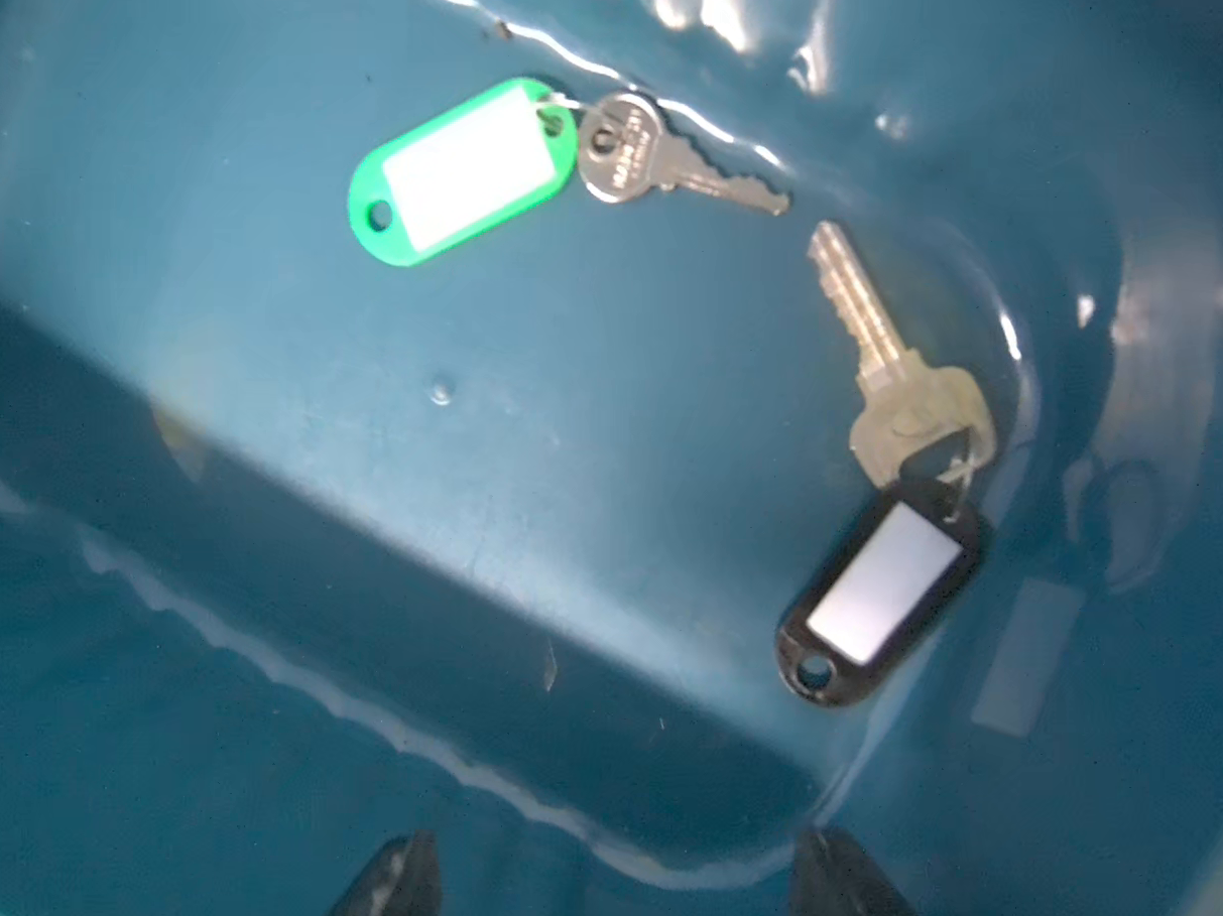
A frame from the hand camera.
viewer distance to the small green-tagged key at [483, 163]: 13 centimetres
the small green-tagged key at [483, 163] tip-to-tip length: 5 centimetres
